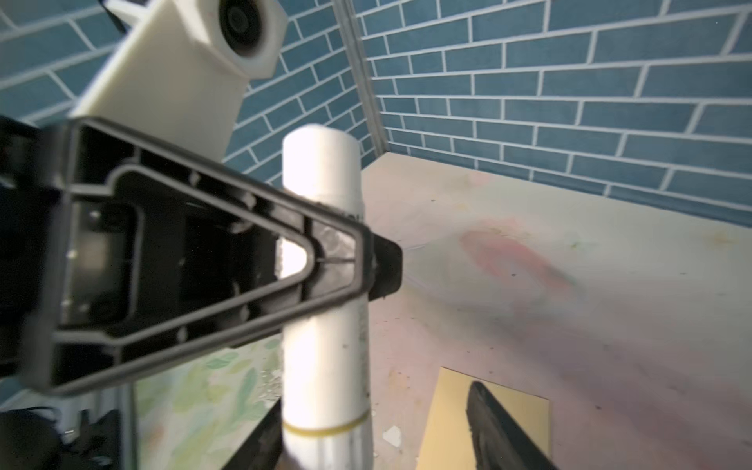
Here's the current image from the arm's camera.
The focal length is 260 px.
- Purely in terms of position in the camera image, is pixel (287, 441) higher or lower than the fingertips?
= lower
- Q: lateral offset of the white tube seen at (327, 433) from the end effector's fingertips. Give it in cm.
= left 1.3
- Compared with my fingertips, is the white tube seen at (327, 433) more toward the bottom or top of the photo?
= bottom
